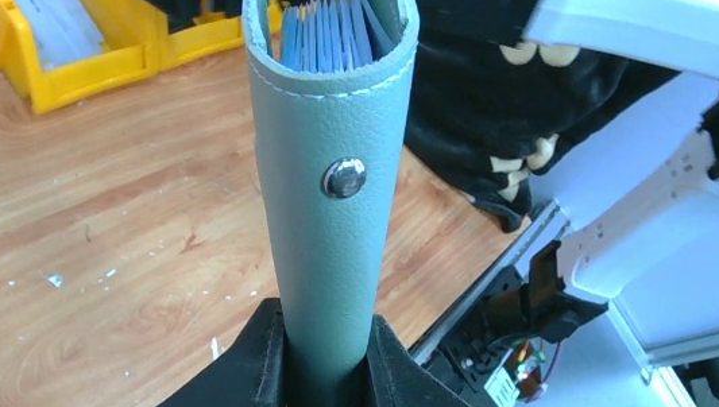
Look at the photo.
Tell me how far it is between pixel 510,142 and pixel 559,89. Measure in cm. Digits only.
9.0
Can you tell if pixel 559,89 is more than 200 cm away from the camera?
No
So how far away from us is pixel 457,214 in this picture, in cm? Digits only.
76.0
